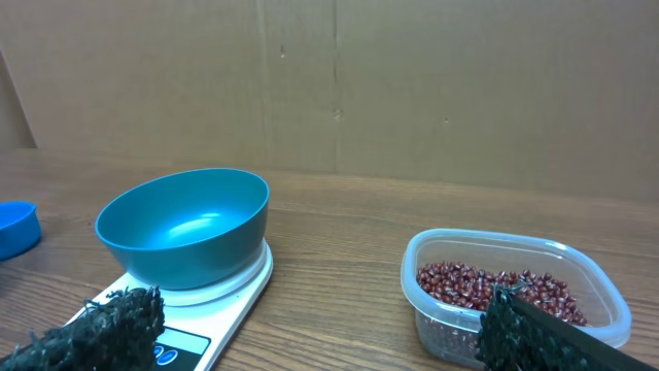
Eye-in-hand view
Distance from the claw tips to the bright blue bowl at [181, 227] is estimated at thirty-five centimetres.
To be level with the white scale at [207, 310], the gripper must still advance sixteen centimetres.
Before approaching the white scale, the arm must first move eleven centimetres left and seventeen centimetres down.
